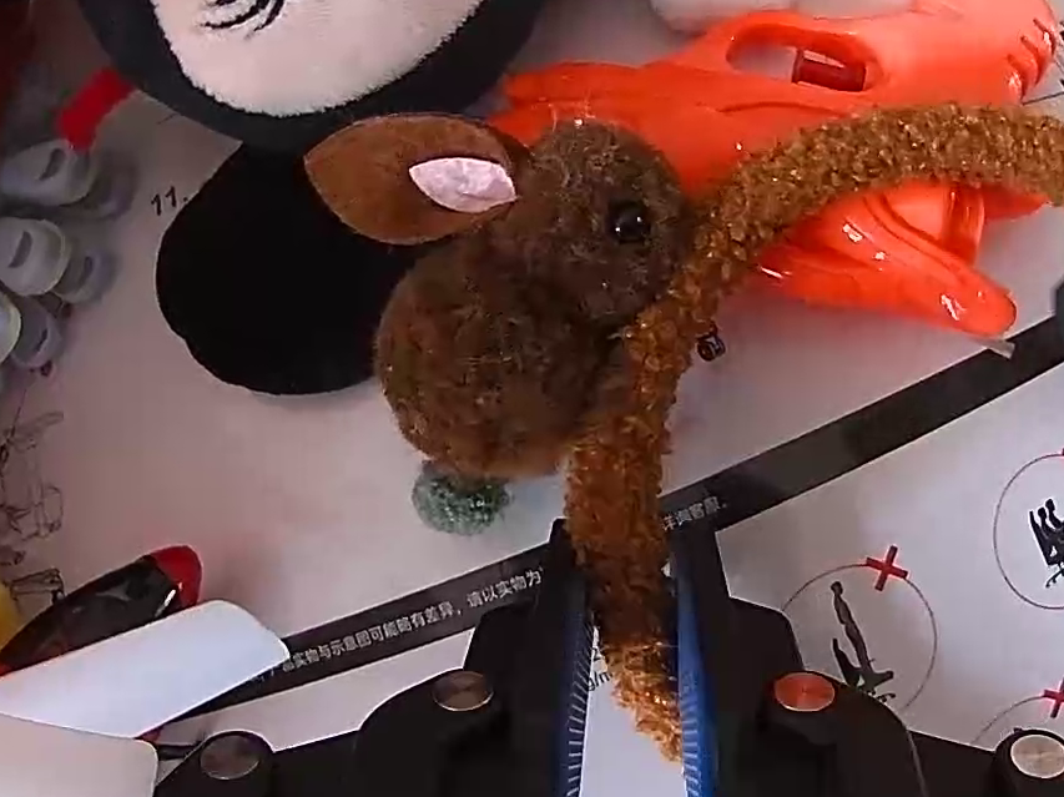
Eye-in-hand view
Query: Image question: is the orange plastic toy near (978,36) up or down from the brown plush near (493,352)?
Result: up
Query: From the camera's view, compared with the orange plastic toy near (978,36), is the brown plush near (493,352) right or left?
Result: left
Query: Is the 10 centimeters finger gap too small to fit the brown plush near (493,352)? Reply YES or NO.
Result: NO
